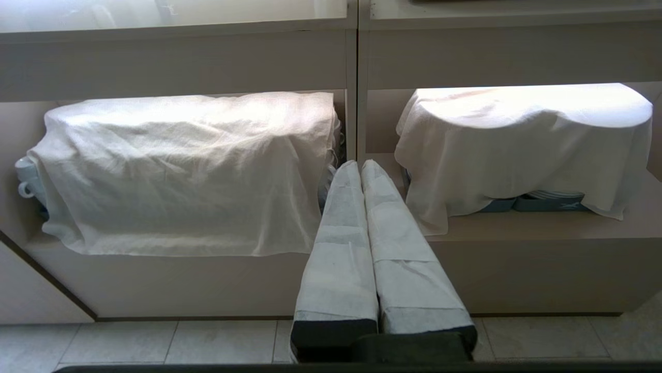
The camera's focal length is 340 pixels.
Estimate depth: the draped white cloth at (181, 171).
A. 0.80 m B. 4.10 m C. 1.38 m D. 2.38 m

A. 0.80 m

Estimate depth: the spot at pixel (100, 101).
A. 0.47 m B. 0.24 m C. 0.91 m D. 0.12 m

C. 0.91 m

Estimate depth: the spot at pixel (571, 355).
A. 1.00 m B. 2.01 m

A. 1.00 m

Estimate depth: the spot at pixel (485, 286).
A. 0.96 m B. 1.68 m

A. 0.96 m

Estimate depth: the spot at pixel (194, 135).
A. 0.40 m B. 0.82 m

B. 0.82 m

